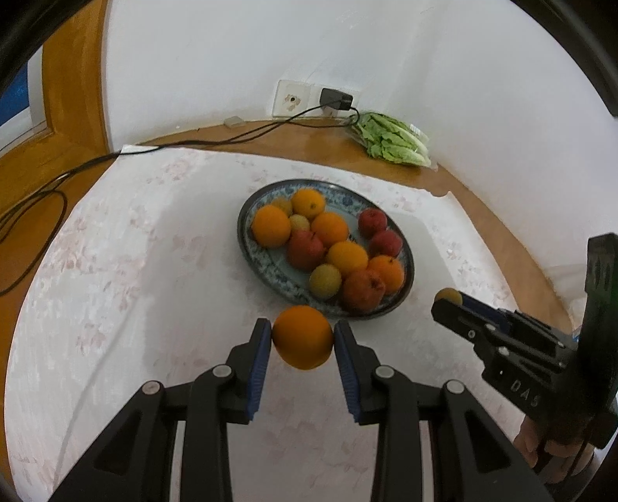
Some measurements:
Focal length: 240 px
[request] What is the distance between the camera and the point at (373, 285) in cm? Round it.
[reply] 16
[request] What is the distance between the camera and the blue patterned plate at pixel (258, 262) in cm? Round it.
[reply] 19
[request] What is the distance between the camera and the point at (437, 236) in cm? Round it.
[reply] 31
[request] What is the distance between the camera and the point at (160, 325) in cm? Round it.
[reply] 14
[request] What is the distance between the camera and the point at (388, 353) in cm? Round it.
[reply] 18
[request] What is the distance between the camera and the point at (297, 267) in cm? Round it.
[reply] 20
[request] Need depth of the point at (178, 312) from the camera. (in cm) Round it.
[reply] 15
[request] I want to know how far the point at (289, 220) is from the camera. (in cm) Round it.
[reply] 20
